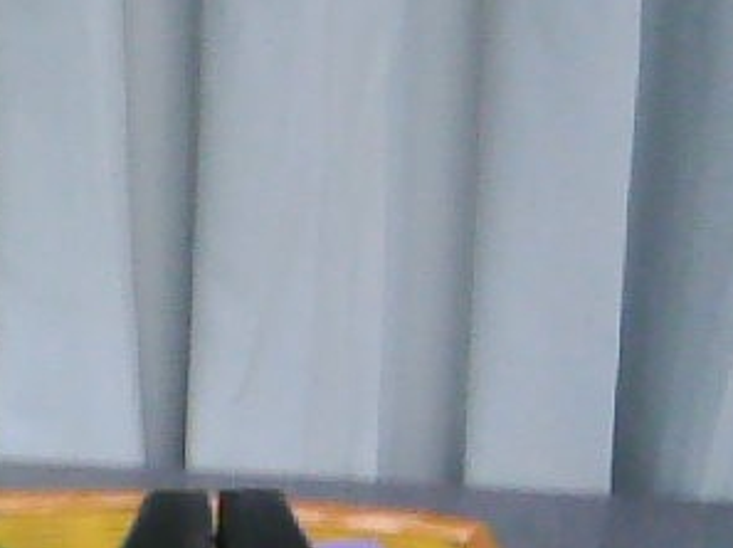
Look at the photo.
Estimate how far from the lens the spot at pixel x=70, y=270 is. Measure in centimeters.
74.5
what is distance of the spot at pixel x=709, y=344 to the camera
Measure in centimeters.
79.5
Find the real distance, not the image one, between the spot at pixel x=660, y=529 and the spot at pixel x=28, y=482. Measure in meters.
0.393
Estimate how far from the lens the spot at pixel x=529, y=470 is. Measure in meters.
0.815
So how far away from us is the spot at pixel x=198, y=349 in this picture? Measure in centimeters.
76.8
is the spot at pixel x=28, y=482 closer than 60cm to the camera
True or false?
false
